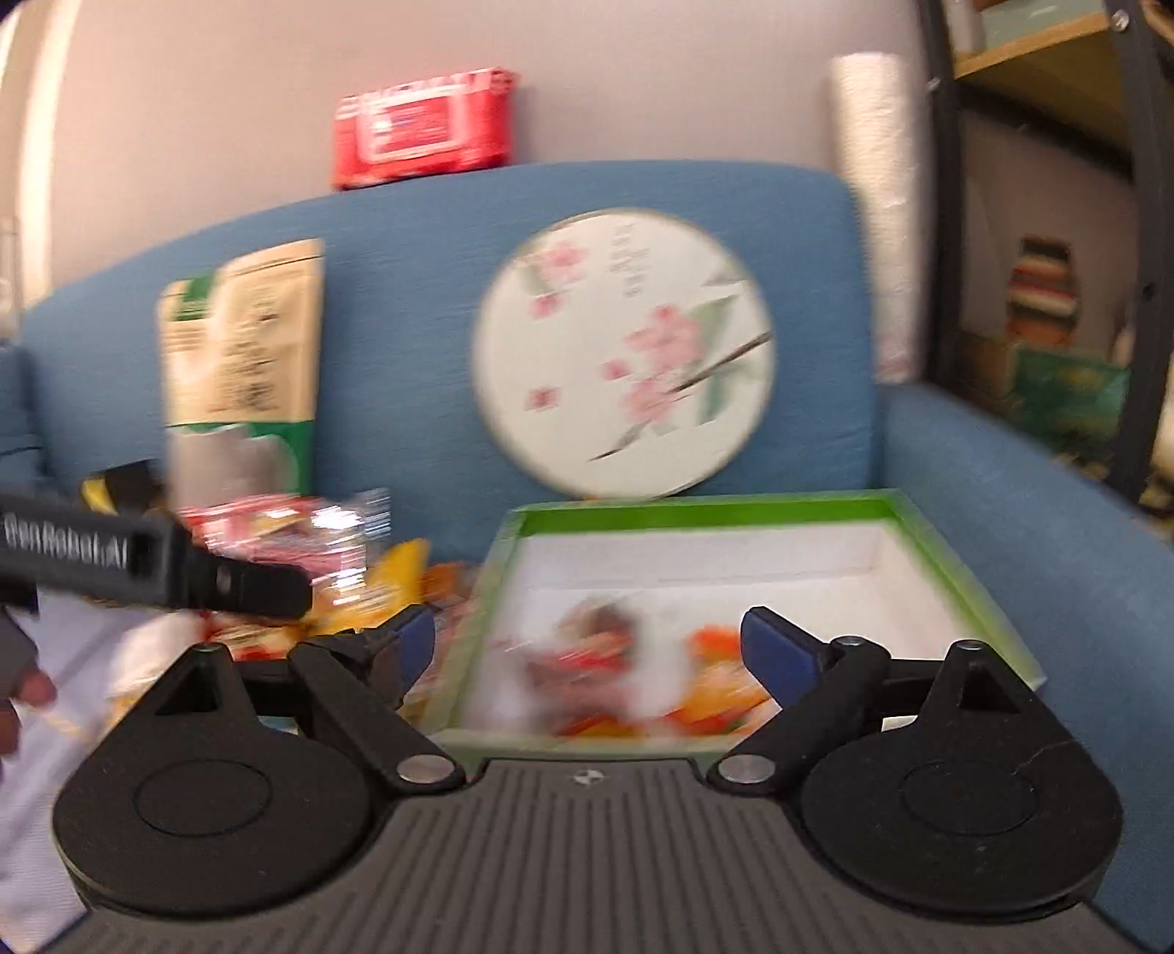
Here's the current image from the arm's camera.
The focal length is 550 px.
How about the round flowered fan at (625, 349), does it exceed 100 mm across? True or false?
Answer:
true
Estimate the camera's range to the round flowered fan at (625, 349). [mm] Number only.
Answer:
358
